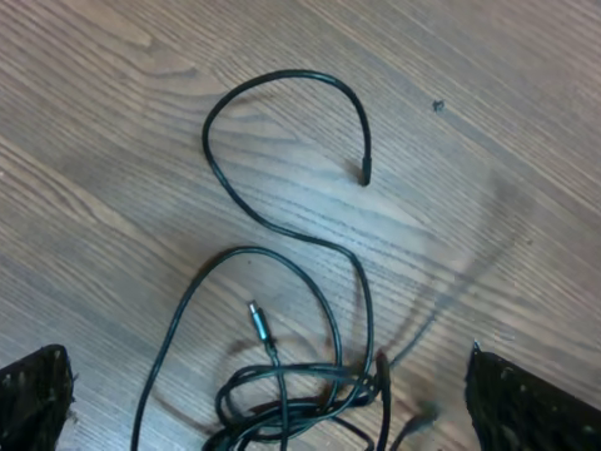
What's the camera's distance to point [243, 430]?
Approx. 31cm.

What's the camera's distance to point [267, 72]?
Approx. 31cm.

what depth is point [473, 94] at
Approx. 34cm.

